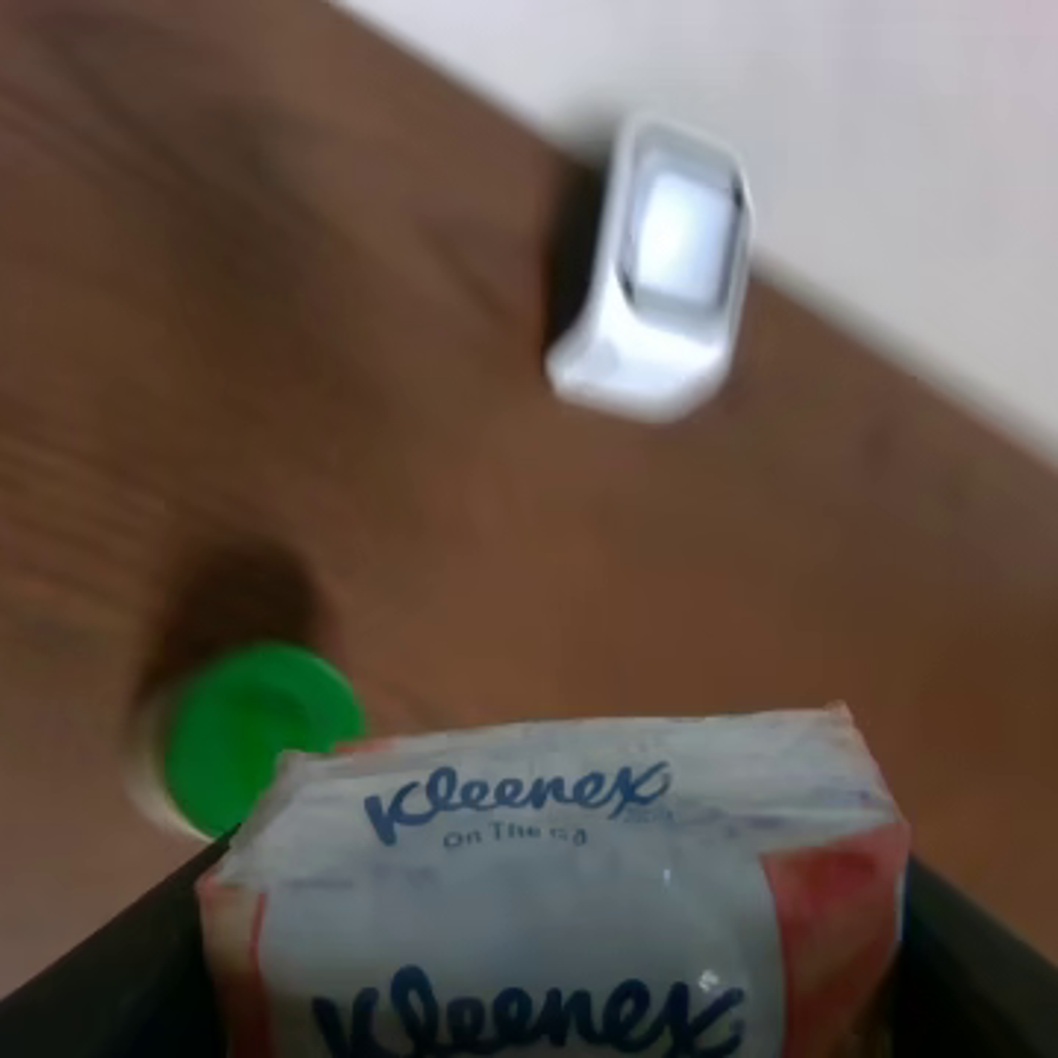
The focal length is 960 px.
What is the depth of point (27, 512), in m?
0.360
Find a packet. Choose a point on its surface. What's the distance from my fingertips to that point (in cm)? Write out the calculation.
Where the fingertips would meet: at (539, 868), depth ≈ 9.5 cm
Packet: at (583, 886), depth ≈ 6.9 cm
Forward = object depth - fingertip depth = 6.9 - 9.5 = -2.6 cm
Right of the fingertips ≈ 0.3 cm
Down from the fingertips ≈ -0.8 cm
Straight-line distance = √(forward² + right² + down²) = √((-2.6)² + 0.3² + (-0.8)²) = 2.7 cm
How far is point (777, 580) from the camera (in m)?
0.572
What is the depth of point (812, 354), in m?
0.638
